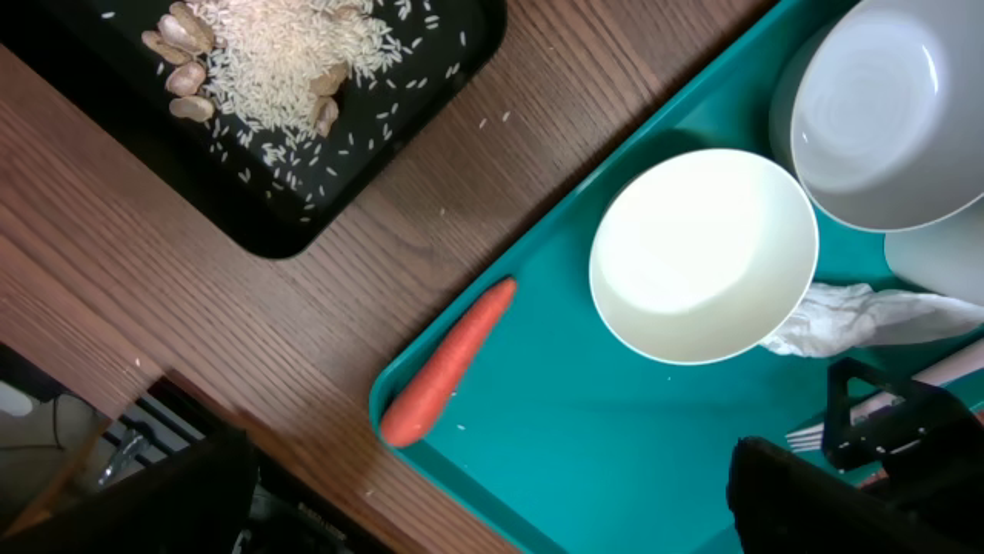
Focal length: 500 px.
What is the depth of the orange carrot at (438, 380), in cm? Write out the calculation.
Physical size: about 13.4 cm
Edges: (389, 444), (516, 281)
Size in the image = sqrt((516 - 389)^2 + (444 - 281)^2) = 207 px
Depth = focal length * physical size / size in the image = 500 * 13.4 / 207 = 32.4 cm
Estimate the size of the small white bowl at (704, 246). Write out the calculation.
Physical size: about 11.8 cm
Edges: (599, 309), (809, 203)
Size in the image = sqrt((809 - 599)^2 + (309 - 203)^2) = 235 px
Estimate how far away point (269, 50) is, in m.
0.259
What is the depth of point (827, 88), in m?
0.270
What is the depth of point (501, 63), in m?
0.273
